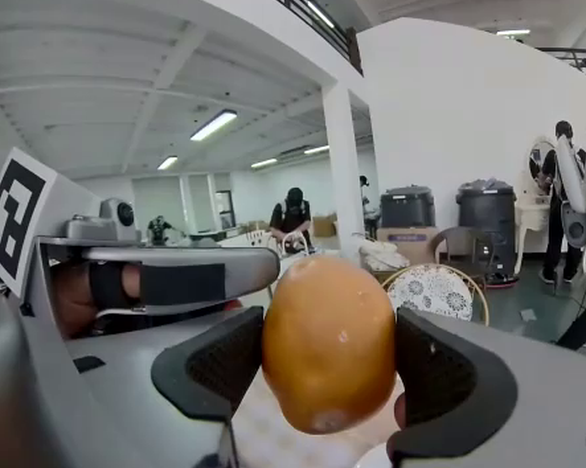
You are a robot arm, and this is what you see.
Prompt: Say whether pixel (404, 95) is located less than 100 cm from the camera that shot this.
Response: No.

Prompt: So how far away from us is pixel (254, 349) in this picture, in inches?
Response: 3.5 in.

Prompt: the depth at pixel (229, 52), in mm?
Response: Looks like 1377 mm.

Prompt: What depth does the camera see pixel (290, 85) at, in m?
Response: I'd say 2.136 m.

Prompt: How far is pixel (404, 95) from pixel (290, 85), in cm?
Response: My estimate is 150.6 cm.

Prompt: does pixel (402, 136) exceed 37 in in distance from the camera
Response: Yes.

